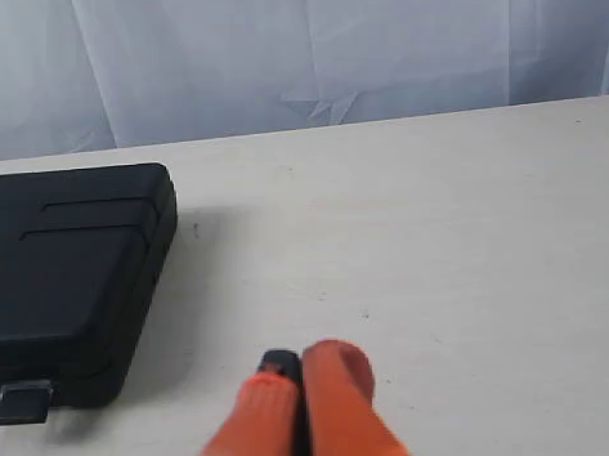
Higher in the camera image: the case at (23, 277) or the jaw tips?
the case at (23, 277)
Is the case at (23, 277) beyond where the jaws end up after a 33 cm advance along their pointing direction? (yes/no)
no
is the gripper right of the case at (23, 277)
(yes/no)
yes
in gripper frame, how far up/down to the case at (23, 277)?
down by 9.4 cm
